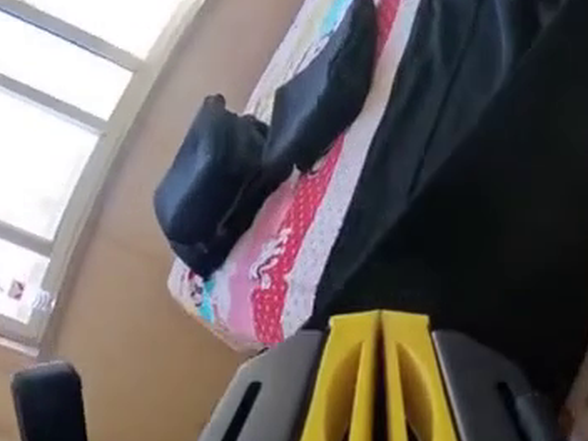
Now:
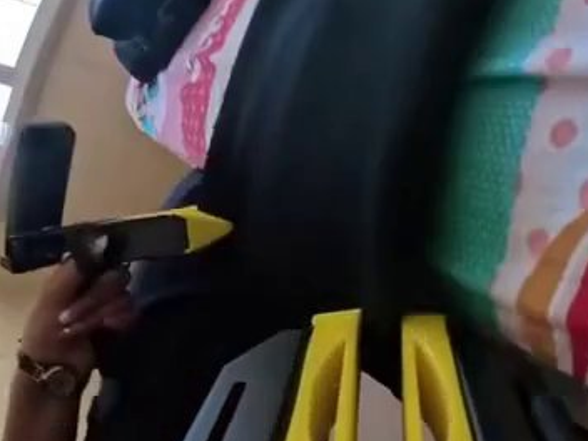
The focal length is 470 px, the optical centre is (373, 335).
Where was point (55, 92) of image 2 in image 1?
[93, 269]
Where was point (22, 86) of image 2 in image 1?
[63, 259]
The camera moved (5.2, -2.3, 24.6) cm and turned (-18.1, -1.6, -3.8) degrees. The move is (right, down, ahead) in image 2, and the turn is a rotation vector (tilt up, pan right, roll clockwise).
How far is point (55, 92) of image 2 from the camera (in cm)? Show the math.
In image 1: (93, 269)
Lens distortion: too large to triangulate
Estimated depth: about 118.1 cm
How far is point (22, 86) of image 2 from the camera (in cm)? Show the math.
In image 1: (63, 259)
Lens distortion: too large to triangulate
Estimated depth: about 113.2 cm
